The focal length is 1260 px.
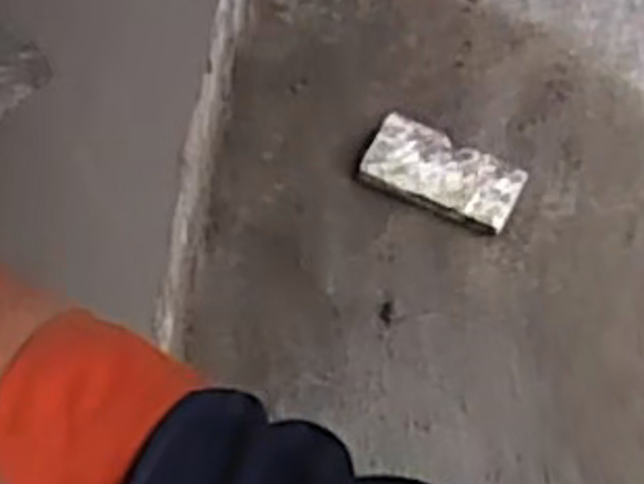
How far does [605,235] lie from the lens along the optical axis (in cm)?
161.0

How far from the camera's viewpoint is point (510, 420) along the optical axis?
1.52 meters

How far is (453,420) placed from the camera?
1.51 m

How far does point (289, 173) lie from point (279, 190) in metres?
0.03

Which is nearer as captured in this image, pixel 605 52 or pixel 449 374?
pixel 449 374

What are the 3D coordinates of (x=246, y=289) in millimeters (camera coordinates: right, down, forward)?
(-92, 58, 1549)

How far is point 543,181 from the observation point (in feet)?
5.32

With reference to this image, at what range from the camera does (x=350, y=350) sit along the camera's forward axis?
1.54m

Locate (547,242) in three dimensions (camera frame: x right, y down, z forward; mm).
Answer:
(290, 0, 1604)

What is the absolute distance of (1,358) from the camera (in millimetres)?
434

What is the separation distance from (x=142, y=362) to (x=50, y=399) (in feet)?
0.12

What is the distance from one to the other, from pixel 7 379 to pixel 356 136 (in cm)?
127.6

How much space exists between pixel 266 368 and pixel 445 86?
0.48 meters

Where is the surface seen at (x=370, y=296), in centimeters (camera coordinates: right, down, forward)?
(6.1, 6.7, 156.3)

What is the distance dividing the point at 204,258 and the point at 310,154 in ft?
0.66

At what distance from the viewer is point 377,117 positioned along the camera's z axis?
1706 mm

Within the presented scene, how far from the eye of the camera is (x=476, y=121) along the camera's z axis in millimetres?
1678

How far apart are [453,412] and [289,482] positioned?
3.704 feet

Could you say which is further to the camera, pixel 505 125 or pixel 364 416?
pixel 505 125

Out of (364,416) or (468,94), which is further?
(468,94)

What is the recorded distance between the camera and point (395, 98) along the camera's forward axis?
5.649 feet
